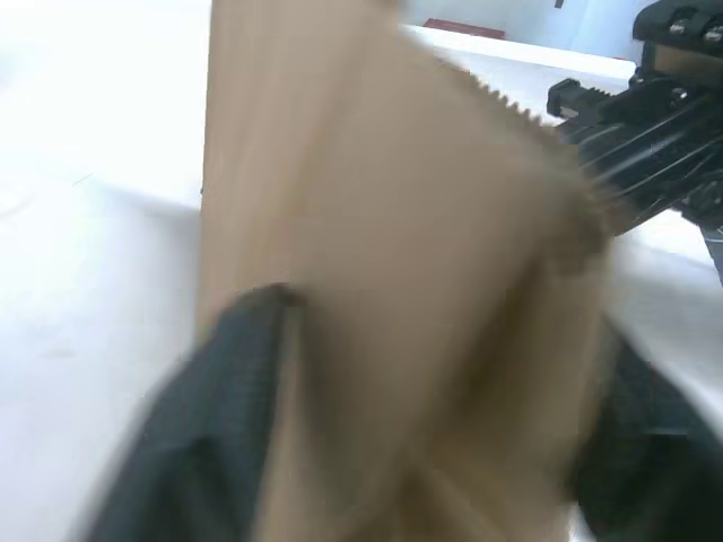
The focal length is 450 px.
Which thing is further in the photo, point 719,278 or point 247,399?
point 719,278

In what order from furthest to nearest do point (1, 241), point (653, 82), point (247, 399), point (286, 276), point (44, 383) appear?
point (1, 241) → point (44, 383) → point (653, 82) → point (286, 276) → point (247, 399)

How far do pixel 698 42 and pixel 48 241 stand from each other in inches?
10.98

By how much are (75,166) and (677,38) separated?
12.34 inches

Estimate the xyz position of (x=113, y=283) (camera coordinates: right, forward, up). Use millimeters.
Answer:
(-116, 208, -5)

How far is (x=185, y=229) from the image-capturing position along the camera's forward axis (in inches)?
9.47

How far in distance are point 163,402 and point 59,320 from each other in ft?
0.525

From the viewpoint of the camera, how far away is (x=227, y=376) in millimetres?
66

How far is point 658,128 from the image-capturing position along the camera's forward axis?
11.8 centimetres

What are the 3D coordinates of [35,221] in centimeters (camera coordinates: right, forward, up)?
(-17.7, 23.9, 2.8)

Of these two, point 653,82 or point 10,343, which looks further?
point 10,343

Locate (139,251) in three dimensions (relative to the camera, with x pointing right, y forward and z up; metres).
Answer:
(-0.113, 0.226, 0.011)

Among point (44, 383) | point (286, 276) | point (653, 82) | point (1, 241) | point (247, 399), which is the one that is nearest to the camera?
point (247, 399)

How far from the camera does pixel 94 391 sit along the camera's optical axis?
0.547 feet

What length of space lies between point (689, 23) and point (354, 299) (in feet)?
0.398

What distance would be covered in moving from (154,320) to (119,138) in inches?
7.19

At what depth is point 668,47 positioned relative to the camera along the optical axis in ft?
0.398

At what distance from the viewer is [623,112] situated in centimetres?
12.4

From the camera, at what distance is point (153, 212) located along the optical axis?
0.250 meters

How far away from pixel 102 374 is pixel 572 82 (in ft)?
0.710

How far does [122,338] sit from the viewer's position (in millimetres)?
185

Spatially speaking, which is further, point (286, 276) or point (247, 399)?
point (286, 276)

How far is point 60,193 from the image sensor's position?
258 mm
